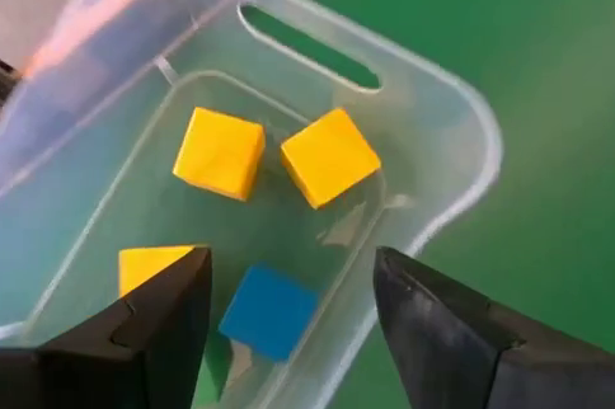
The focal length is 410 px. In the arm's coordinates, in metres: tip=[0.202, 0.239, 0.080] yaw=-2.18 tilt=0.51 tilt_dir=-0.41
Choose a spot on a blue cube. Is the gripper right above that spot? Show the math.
Blue cube: at (270, 314)
Spot straight below the gripper: (301, 264)
Gap right in the picture ~ -0.011 m
Gap up in the picture ~ -0.017 m
Picture right, in the arm's axes = (cos(yaw), sin(yaw)) = (cos(-2.18), sin(-2.18)) = (-0.572, -0.820)
Picture up, in the arm's axes = (-sin(yaw), cos(yaw)) = (0.820, -0.572)
Move = gap right * picture right + gap up * picture up = -0.011 * (-0.572, -0.820) + (-0.017) * (0.820, -0.572) = (-0.008, 0.019) m
Goal = tip + move = (0.202, 0.239) + (-0.008, 0.019) = (0.194, 0.258) m
Length of the move = sqrt((-0.008)**2 + 0.019**2) = 0.021 m
Lined up (within 0.02 m)? 0.021 >= 0.02, so no
